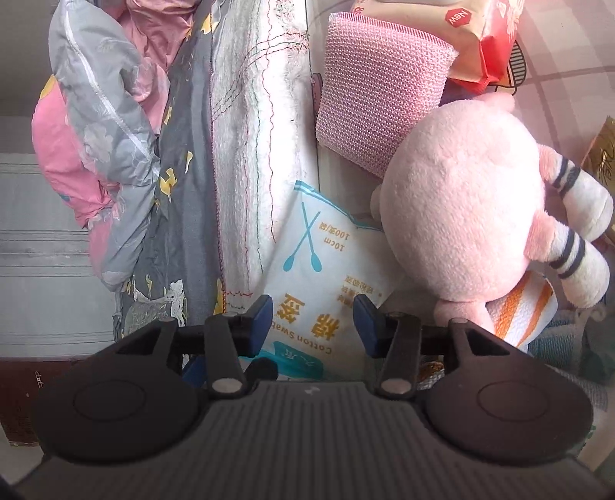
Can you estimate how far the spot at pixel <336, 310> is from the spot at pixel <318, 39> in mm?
253 mm
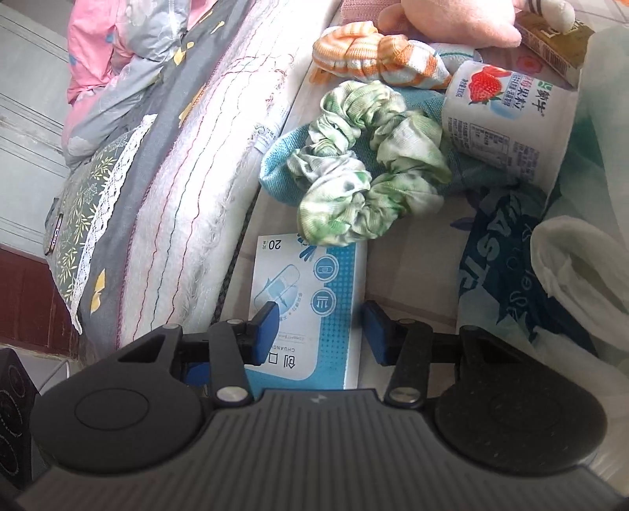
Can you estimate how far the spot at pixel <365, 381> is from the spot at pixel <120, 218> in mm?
271 mm
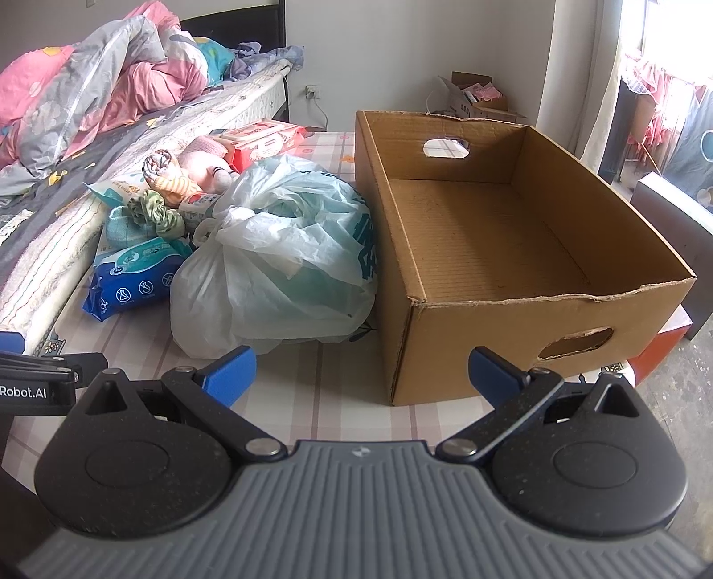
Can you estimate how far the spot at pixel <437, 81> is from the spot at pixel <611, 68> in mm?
1085 mm
